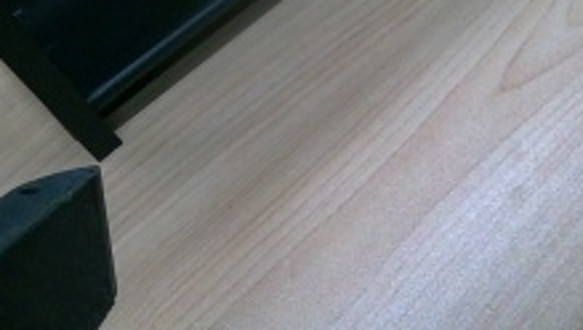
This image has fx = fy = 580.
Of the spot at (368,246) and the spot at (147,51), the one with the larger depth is the spot at (147,51).
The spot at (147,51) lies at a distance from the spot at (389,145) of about 0.085 m.
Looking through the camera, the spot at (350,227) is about 0.128 m away.
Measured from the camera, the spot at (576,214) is 0.110 m away.
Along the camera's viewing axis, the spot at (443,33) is 0.161 m out.
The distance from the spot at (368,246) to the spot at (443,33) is 0.072 m.
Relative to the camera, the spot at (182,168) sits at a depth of 0.161 m.
